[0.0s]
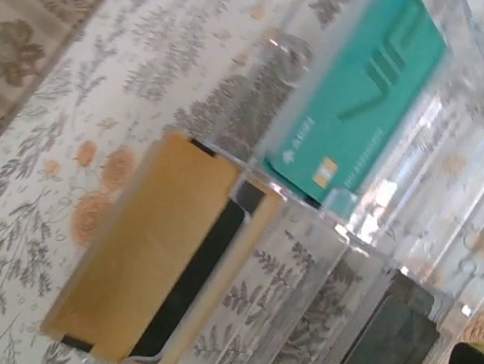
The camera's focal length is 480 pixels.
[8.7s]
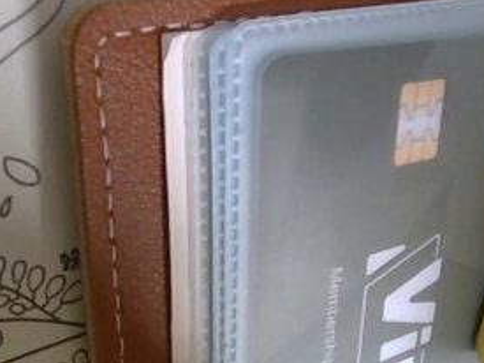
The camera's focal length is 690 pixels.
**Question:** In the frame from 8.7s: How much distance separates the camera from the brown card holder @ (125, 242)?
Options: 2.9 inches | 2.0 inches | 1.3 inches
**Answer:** 2.9 inches

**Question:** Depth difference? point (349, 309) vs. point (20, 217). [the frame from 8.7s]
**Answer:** 1.0 inches

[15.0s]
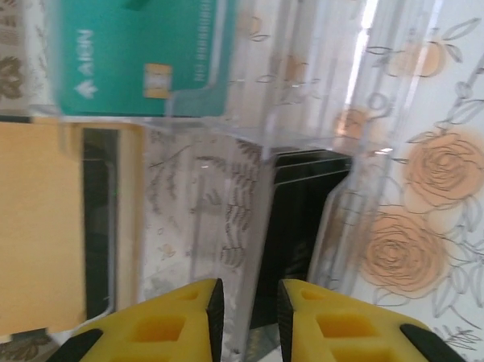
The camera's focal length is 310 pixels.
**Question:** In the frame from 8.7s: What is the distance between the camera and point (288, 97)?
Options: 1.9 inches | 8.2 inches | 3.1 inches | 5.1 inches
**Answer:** 3.1 inches

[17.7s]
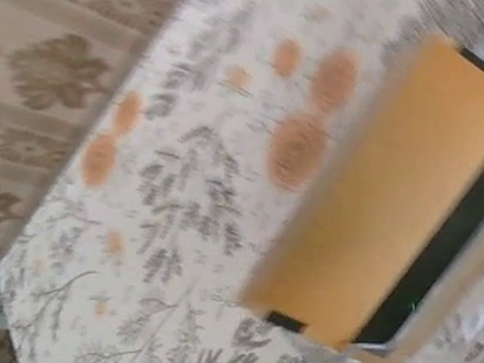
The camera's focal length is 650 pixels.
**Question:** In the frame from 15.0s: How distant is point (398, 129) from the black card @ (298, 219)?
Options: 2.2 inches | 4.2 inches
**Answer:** 2.2 inches

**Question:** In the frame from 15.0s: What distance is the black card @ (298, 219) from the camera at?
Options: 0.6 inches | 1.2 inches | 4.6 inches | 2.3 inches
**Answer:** 4.6 inches

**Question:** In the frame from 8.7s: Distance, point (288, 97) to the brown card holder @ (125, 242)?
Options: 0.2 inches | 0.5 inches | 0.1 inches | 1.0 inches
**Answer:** 1.0 inches

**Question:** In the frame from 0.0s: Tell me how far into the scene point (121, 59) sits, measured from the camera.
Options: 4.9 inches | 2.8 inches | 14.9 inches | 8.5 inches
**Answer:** 14.9 inches

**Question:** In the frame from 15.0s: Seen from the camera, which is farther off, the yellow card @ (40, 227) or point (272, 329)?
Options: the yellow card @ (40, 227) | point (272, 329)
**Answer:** point (272, 329)

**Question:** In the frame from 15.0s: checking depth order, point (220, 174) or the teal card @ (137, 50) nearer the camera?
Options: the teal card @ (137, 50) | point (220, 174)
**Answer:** the teal card @ (137, 50)

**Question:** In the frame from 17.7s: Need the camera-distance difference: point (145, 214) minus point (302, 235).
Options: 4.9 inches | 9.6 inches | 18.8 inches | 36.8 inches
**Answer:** 9.6 inches

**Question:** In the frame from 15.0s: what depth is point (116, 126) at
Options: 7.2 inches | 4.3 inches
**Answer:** 4.3 inches

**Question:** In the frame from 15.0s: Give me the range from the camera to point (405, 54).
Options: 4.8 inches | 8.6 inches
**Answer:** 4.8 inches

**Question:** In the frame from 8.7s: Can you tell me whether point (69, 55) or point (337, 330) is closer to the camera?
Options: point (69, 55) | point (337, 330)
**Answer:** point (69, 55)

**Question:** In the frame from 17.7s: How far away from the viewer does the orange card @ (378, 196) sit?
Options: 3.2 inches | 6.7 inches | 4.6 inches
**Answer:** 6.7 inches

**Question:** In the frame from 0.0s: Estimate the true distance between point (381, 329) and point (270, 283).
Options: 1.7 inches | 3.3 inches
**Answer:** 3.3 inches

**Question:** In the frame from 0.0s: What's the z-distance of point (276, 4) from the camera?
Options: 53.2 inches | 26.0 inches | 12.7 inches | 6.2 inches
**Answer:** 12.7 inches

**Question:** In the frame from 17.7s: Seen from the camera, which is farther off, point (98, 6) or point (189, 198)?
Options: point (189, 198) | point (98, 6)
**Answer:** point (98, 6)

